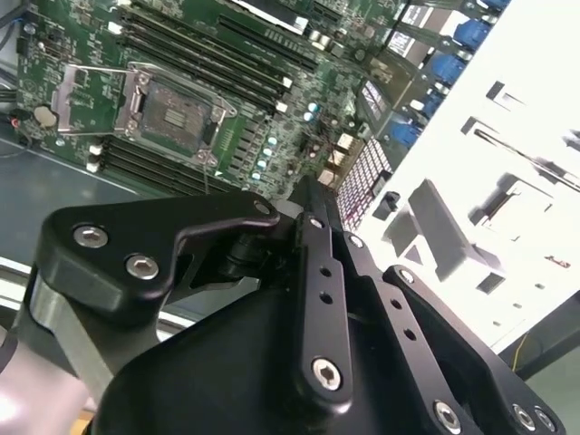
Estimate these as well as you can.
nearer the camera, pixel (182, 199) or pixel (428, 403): pixel (428, 403)
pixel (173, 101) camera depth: 32.9 cm
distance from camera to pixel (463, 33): 19.1 cm
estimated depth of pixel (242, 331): 7.5 cm
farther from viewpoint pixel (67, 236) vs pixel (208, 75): pixel (208, 75)
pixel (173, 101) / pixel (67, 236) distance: 28.7 cm
